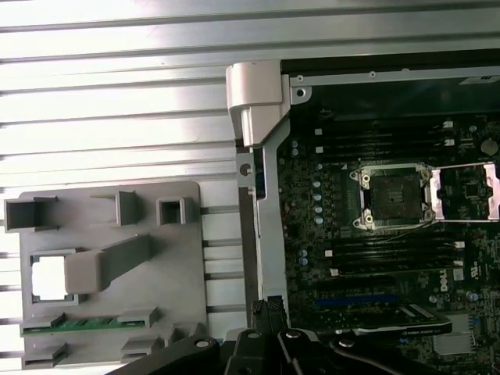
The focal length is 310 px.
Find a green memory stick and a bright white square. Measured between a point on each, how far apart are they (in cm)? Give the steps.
Green memory stick: at (85, 323), depth ≈ 35.2 cm
Bright white square: at (48, 277), depth ≈ 35.2 cm
Offset in the image plane ≈ 6.7 cm
Depth offset = 35.2 - 35.2 = 0.0 cm
Total distance = √(offset in the image plane² + depth offset²) = √(6.7² + 0.0²) = 6.7 cm
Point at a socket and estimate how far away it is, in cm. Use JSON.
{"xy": [388, 196], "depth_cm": 35.5}
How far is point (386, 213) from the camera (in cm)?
35.5
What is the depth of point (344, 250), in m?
0.353
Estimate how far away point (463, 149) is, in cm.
36.0
